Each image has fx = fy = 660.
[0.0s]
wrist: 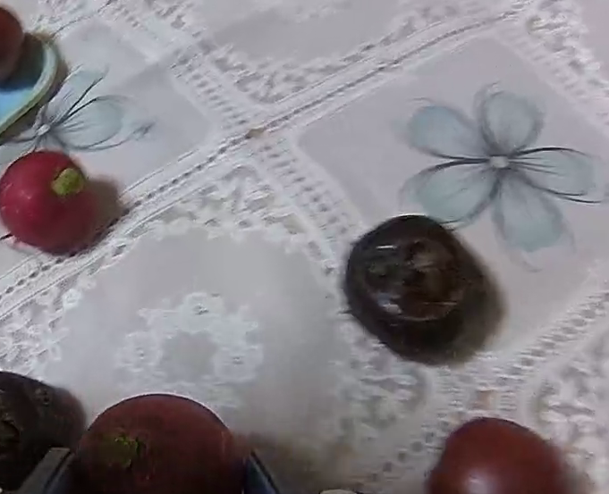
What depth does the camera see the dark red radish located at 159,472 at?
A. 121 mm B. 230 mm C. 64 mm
A. 121 mm
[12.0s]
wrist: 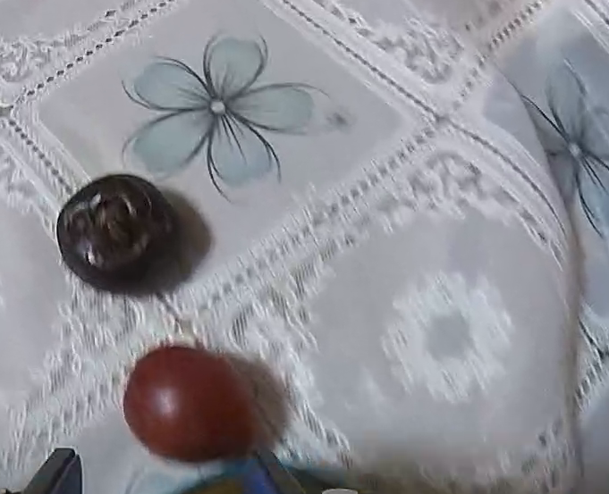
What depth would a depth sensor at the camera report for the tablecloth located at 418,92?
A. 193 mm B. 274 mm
B. 274 mm
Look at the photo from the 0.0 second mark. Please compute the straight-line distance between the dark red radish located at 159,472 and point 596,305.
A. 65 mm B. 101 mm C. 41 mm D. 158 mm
D. 158 mm
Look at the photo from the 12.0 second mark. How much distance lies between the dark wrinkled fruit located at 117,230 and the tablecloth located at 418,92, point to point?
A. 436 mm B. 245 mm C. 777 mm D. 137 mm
D. 137 mm
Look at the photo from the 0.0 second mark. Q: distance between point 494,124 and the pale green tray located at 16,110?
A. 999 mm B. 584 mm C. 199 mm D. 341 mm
C. 199 mm
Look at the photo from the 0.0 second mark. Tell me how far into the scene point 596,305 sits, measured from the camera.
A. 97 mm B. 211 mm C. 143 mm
B. 211 mm
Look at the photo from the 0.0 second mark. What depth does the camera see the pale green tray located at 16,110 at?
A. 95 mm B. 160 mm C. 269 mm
C. 269 mm
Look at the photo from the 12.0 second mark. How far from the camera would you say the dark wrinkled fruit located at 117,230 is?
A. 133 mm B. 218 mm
B. 218 mm
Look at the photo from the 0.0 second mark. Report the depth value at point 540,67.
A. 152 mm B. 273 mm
B. 273 mm
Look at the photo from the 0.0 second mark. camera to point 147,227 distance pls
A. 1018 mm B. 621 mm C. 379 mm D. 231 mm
D. 231 mm
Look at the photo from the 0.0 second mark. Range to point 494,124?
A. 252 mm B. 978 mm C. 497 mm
A. 252 mm
